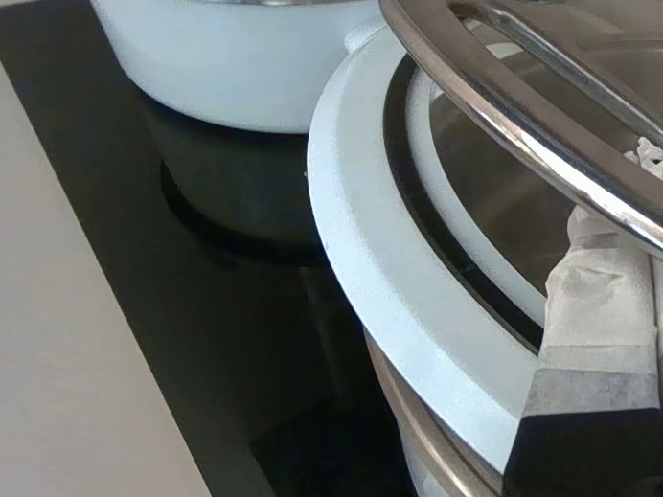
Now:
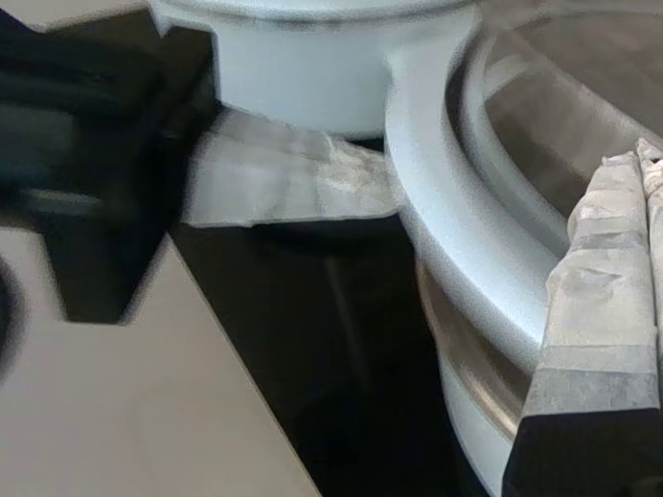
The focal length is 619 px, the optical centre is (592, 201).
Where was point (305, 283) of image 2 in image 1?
[239, 294]
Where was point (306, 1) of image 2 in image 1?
out of view
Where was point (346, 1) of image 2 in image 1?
out of view
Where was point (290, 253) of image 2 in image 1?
[226, 258]
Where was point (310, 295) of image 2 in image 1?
[245, 307]
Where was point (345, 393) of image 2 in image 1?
[276, 425]
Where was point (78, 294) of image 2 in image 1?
out of view
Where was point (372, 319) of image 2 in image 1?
[316, 336]
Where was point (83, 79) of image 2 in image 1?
out of view
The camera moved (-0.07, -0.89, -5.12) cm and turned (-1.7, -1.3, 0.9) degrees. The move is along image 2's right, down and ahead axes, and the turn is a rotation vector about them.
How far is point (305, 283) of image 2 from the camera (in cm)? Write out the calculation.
Match in image 1: (239, 294)
Lens distortion: small
With the camera's turn undone = (239, 294) rotated by (1.7, 1.3, -0.9) degrees = (260, 280)
Shift in x = 260 − 305 = -45 px
Pixels from centre = 260 − 592 = -332 px
Depth = (focal length × move right − pixels from centre × move ahead) / shift = (619 × (-0.07) − (-332) × (-5.12)) / (-45) = (-43.33 − 1699.84) / (-45) = -1743.17 / (-45) = 38.7 cm
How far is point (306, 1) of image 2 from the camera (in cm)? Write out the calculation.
Match in image 1: out of view, so can't triangulate
Estimated depth ≈ 40.3 cm
